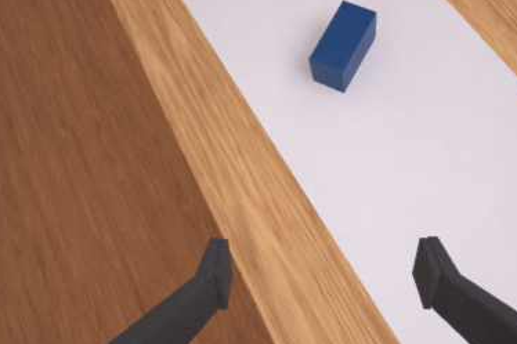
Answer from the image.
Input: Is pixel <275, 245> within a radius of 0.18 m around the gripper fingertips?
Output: No.
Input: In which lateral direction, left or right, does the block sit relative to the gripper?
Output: Going by the photo, right.
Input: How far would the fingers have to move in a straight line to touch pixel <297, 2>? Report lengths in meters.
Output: Looks like 0.359 m.
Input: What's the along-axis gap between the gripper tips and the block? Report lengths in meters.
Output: That'd be 0.264 m.
